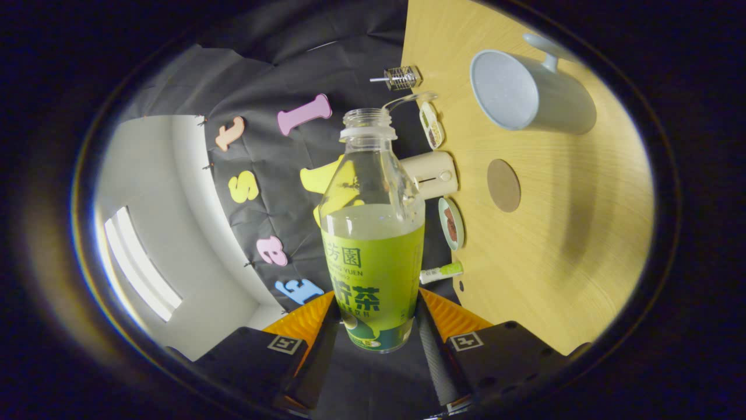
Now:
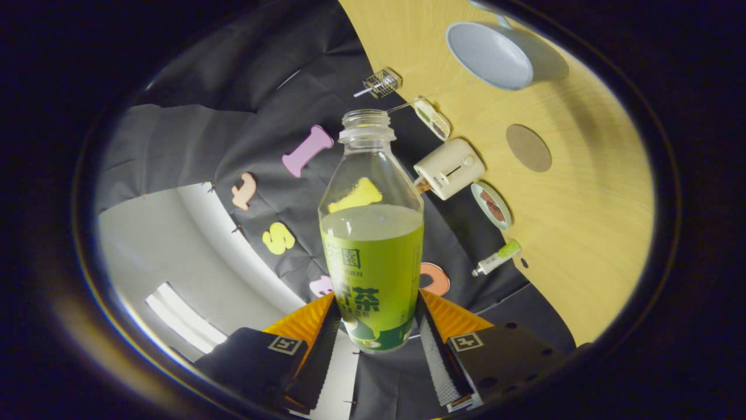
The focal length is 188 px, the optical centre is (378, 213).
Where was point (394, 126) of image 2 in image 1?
[394, 125]
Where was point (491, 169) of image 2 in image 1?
[462, 191]
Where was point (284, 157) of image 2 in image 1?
[280, 114]
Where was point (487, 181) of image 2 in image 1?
[455, 201]
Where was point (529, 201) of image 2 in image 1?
[484, 232]
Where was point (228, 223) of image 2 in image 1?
[202, 159]
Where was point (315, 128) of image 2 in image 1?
[320, 96]
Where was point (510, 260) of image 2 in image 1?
[450, 279]
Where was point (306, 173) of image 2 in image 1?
[294, 134]
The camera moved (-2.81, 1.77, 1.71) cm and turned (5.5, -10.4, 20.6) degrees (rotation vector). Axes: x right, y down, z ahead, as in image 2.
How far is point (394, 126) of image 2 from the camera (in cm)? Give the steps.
Match in image 1: (394, 125)
Lens distortion: too large to triangulate
Depth ≈ 69.2 cm
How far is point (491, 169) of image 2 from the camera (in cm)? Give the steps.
Match in image 1: (462, 191)
Lens distortion: too large to triangulate
Depth ≈ 50.9 cm
